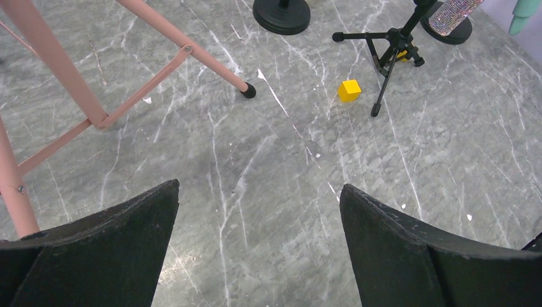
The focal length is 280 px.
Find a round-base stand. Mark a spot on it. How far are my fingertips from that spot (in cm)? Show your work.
Where the fingertips would meet: at (258, 187), depth ≈ 14.9 cm
Round-base stand: at (281, 15), depth ≈ 49.8 cm
Ahead = object depth − fingertip depth = 49.8 − 14.9 = 34.9 cm
Right of the fingertips ≈ 2.6 cm
Down from the fingertips ≈ -27.0 cm
Distance = √(ahead² + right² + down²) = √(34.9² + 2.6² + (-27.0)²) = 44.2 cm
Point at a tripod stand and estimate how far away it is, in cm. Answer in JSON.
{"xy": [399, 38], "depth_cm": 42.6}
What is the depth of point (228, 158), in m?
0.381
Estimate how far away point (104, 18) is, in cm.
44.6
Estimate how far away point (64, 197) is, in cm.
32.4
